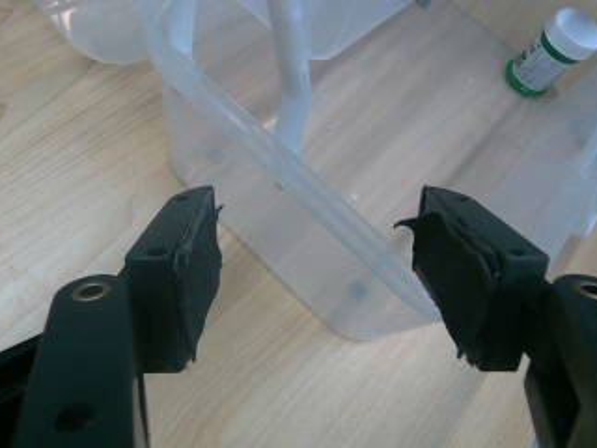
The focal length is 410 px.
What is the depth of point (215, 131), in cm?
17.5
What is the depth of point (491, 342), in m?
0.08
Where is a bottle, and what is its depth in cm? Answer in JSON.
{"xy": [569, 40], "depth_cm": 29.2}
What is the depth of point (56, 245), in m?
0.21
